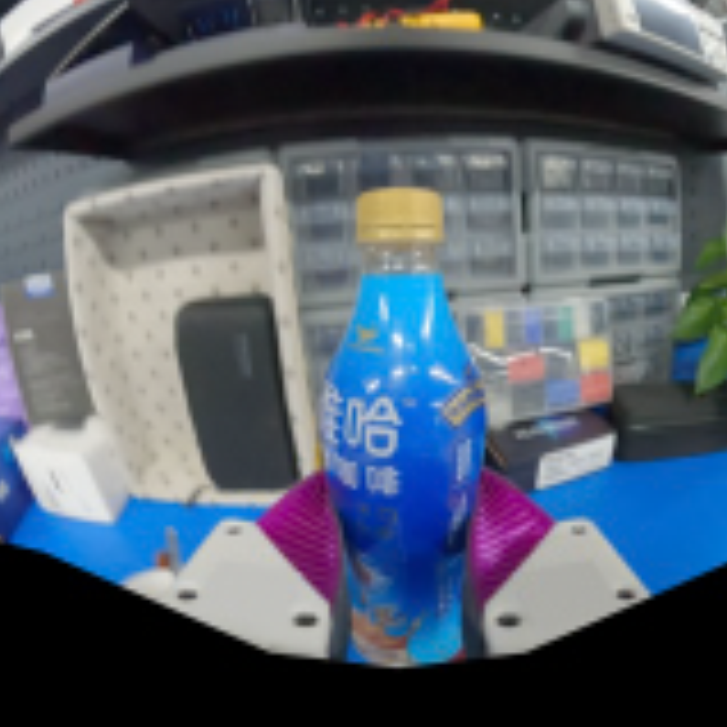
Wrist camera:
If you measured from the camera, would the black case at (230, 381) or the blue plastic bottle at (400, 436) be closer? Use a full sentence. Out of the black case at (230, 381) and the blue plastic bottle at (400, 436), closest to the camera is the blue plastic bottle.
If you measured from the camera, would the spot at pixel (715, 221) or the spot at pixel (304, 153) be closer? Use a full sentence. Out of the spot at pixel (715, 221) and the spot at pixel (304, 153), closest to the camera is the spot at pixel (304, 153).
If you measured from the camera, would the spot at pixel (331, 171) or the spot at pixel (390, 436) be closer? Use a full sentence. Out of the spot at pixel (331, 171) and the spot at pixel (390, 436), closest to the camera is the spot at pixel (390, 436).
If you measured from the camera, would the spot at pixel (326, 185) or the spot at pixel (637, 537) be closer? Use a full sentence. Out of the spot at pixel (326, 185) and the spot at pixel (637, 537), closest to the camera is the spot at pixel (637, 537).
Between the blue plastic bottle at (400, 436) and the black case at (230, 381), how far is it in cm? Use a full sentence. In the real scene, the black case at (230, 381) and the blue plastic bottle at (400, 436) are separated by 31.2 cm, point to point.
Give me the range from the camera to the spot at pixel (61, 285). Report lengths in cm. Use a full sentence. From where the picture was taken, the spot at pixel (61, 285) is about 38.8 cm away.
